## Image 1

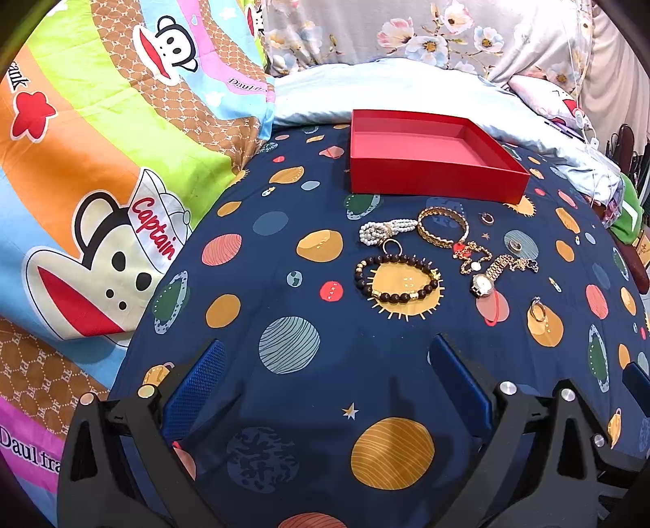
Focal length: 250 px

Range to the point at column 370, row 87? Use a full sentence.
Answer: From the lens, the point at column 370, row 87 is about 23.6 inches away.
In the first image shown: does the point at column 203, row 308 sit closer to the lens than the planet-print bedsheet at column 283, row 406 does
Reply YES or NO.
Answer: NO
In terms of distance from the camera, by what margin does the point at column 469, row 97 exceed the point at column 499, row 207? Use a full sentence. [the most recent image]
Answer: Seen from the camera, the point at column 469, row 97 lies further off than the point at column 499, row 207 by about 13.9 inches.
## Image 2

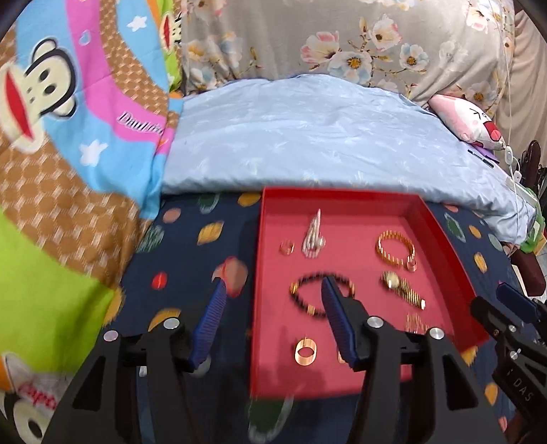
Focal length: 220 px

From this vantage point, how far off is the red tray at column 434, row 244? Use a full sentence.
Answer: The distance from the camera to the red tray at column 434, row 244 is 9.5 inches.
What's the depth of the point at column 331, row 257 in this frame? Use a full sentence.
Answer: From where the picture was taken, the point at column 331, row 257 is about 10.3 inches away.
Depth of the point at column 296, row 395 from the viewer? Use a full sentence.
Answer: The distance between the camera and the point at column 296, row 395 comes out to 5.8 inches.
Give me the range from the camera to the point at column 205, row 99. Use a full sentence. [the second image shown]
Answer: The camera is separated from the point at column 205, row 99 by 26.6 inches.
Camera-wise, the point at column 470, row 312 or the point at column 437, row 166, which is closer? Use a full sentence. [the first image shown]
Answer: Measured from the camera, the closer of the point at column 470, row 312 and the point at column 437, row 166 is the point at column 470, row 312.
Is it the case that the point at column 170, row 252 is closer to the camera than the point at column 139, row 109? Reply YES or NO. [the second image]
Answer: YES
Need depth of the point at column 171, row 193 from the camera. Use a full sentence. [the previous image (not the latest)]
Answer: The depth of the point at column 171, row 193 is 9.8 inches.
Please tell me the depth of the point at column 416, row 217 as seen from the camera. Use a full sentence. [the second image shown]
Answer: The camera is separated from the point at column 416, row 217 by 11.2 inches.
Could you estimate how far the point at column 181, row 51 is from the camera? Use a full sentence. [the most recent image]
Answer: Judging by eye, the point at column 181, row 51 is 24.6 inches from the camera.
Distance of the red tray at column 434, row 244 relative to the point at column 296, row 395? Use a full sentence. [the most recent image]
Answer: distance from the point at column 296, row 395 to the red tray at column 434, row 244 is roughly 9.9 inches
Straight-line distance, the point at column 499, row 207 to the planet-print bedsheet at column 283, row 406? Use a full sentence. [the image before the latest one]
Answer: As the crow flies, the point at column 499, row 207 to the planet-print bedsheet at column 283, row 406 is 12.8 inches.
